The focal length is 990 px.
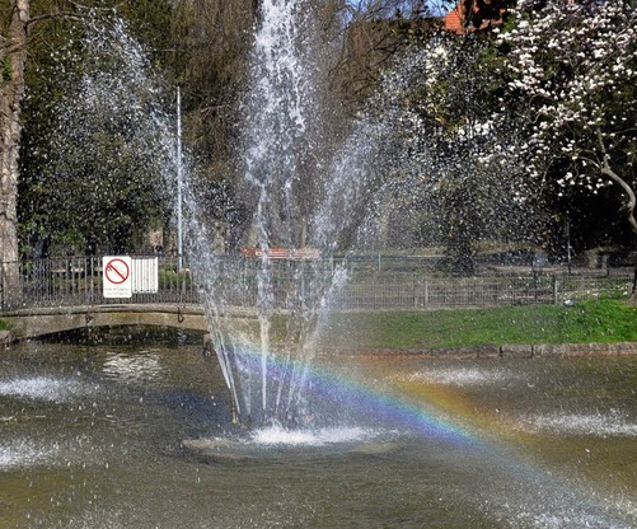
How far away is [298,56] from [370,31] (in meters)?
4.75

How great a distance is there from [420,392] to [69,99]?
2067 centimetres

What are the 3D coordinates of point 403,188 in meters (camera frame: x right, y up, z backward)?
(3.11, 2.76, -36.28)

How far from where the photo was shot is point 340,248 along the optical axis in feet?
147

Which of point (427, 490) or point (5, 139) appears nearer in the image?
point (427, 490)

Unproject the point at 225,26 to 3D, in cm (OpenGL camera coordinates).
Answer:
(-355, 910, -3795)

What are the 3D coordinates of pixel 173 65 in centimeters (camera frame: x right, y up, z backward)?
(-536, 735, -3668)

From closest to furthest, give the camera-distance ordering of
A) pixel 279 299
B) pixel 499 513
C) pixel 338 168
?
1. pixel 499 513
2. pixel 279 299
3. pixel 338 168

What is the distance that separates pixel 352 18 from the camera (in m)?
42.8

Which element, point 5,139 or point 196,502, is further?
point 5,139

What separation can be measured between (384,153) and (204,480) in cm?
2674

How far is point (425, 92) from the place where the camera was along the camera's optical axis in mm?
30526

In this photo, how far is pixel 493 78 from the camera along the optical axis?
3039cm

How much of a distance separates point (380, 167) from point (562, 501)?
27.7 meters

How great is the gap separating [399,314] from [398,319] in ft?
1.64

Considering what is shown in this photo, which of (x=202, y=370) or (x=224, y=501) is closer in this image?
(x=224, y=501)

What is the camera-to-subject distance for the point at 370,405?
571 inches

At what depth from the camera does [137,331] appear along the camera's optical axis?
26.9 m

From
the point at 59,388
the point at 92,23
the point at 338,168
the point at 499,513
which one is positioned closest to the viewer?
the point at 499,513

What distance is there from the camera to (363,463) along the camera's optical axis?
10818 millimetres

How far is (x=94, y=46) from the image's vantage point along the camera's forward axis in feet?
106

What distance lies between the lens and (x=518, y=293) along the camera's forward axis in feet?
79.0

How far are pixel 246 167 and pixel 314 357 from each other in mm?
20651
